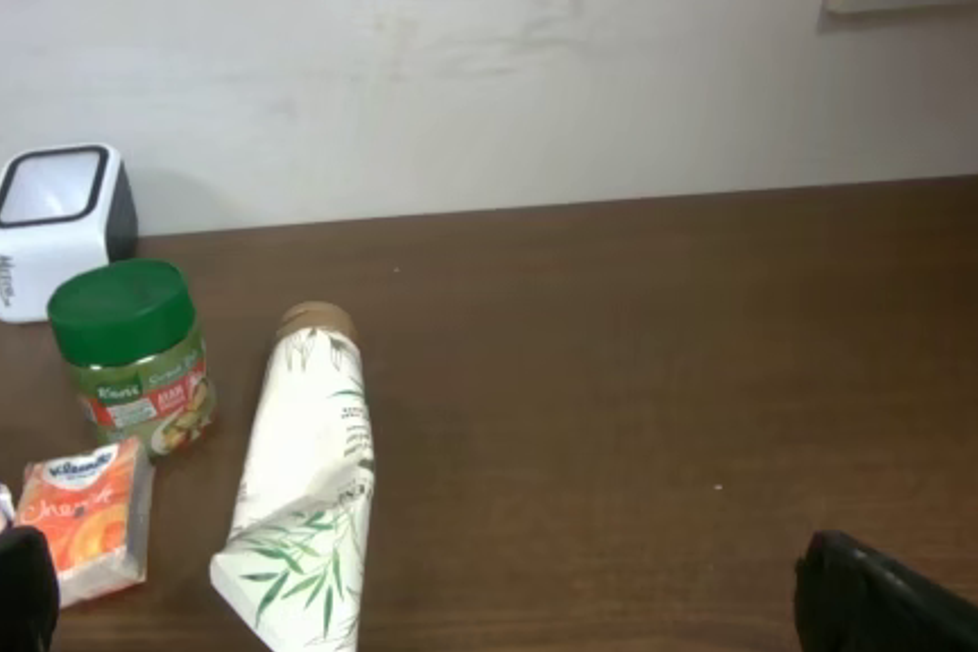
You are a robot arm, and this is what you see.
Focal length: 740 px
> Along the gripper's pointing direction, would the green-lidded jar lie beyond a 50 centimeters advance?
No
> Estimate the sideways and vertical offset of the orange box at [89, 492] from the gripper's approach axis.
Shift 14.5 centimeters left and 13.9 centimeters down.
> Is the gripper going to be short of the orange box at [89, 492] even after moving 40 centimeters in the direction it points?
No
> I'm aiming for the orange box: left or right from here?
From what I can see, left.
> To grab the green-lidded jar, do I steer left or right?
My answer: left.
